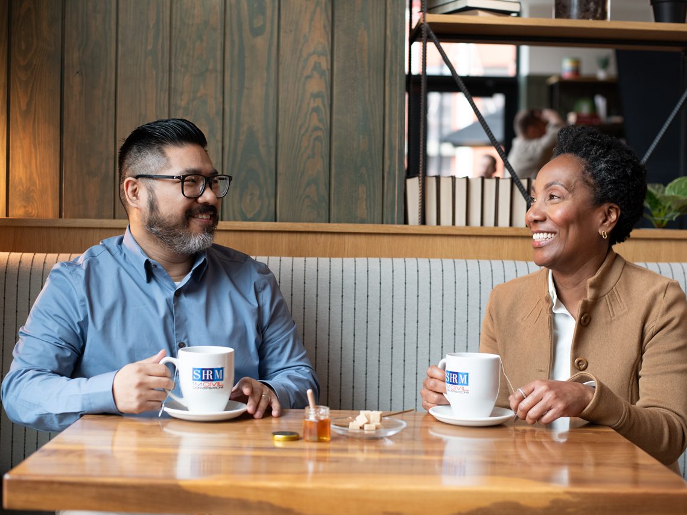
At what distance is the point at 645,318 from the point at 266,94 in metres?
1.29

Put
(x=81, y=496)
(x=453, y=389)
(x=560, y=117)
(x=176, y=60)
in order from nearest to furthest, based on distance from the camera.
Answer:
1. (x=81, y=496)
2. (x=453, y=389)
3. (x=176, y=60)
4. (x=560, y=117)

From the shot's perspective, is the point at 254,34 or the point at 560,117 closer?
the point at 254,34

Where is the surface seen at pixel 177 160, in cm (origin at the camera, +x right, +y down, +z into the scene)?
(-37, -22, 163)

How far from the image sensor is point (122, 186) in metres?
1.70

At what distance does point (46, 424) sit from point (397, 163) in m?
1.31

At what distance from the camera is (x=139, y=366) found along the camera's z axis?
1.21m

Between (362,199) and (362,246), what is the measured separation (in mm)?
162

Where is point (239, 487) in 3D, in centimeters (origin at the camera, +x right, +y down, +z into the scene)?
(-12, 27, 87)

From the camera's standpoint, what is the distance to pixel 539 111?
5362 millimetres

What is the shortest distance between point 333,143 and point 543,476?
1494 mm

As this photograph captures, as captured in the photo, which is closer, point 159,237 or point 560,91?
point 159,237

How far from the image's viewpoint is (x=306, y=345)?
1.97m

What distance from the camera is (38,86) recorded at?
217 cm

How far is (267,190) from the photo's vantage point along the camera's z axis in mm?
2237

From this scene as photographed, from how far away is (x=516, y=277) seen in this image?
2002mm

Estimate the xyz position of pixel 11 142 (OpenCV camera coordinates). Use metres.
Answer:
(-0.98, -0.34, 2.19)

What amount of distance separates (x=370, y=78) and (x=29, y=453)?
4.65ft

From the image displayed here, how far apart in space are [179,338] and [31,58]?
112 centimetres

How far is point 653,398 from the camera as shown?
138 centimetres

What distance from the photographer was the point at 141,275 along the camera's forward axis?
1.59m

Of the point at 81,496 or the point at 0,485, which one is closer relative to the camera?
the point at 81,496

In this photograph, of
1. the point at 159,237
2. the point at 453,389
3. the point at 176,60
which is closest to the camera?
the point at 453,389
